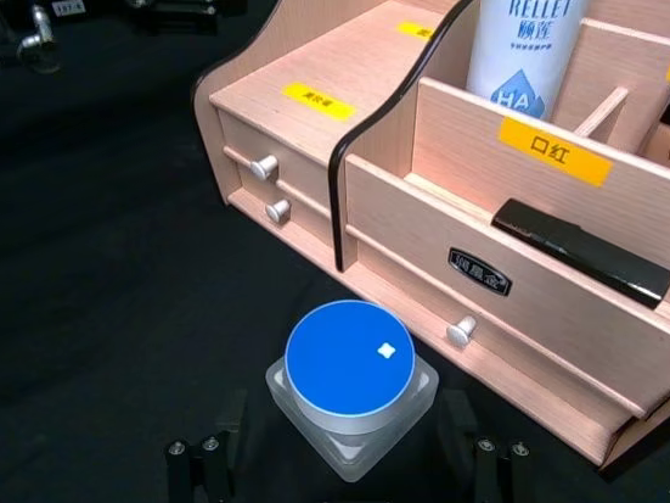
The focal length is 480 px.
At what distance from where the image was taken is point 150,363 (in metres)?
0.26

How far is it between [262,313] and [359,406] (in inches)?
4.37

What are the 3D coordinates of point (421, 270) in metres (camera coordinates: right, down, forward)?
(0.042, 0.010, 0.236)

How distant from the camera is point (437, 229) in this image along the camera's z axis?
20.9cm

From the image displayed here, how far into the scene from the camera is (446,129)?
24.5 cm

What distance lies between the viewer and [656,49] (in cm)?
21.4

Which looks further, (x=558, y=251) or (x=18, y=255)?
(x=18, y=255)

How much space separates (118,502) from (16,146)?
332 mm

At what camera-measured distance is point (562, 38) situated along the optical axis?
20.3 centimetres

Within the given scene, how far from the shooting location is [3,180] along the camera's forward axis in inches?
14.82

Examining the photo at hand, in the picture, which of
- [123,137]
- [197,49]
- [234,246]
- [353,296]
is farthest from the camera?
[197,49]

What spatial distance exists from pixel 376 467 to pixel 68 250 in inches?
9.67

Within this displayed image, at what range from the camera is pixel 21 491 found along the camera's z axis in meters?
0.22

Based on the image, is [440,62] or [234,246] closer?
[440,62]

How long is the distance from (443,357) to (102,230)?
9.60 inches

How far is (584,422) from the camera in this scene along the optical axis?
0.724ft

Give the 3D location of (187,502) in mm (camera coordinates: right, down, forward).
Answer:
(-37, 62, 117)

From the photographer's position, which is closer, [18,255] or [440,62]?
[440,62]

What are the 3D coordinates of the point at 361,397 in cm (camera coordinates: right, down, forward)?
(1.0, 5.6, 18.4)

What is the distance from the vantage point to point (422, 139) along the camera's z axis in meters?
0.26

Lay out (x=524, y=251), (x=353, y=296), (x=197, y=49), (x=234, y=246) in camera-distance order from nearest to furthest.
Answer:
(x=524, y=251) → (x=353, y=296) → (x=234, y=246) → (x=197, y=49)

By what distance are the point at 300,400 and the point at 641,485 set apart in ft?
0.51

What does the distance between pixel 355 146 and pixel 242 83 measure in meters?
0.10
